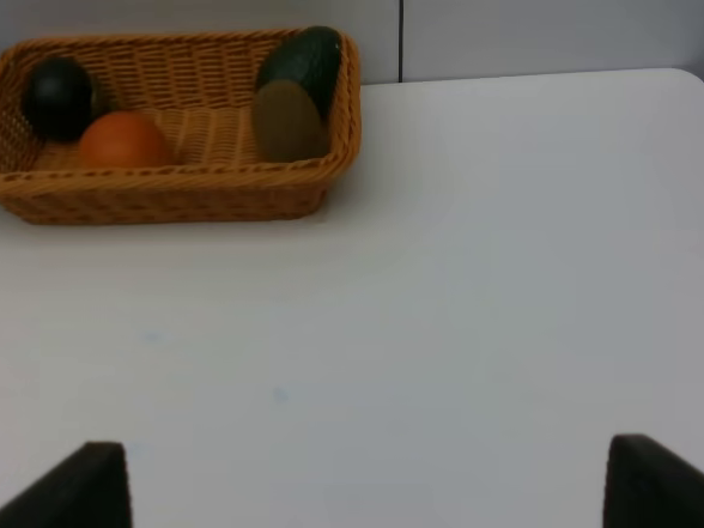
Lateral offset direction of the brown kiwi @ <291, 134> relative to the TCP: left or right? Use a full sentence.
To grasp the brown kiwi @ <291, 134>, the jaws have to slide left.
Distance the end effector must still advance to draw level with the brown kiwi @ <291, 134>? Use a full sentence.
The approach depth from the fingertips to the brown kiwi @ <291, 134> is about 0.437 m.
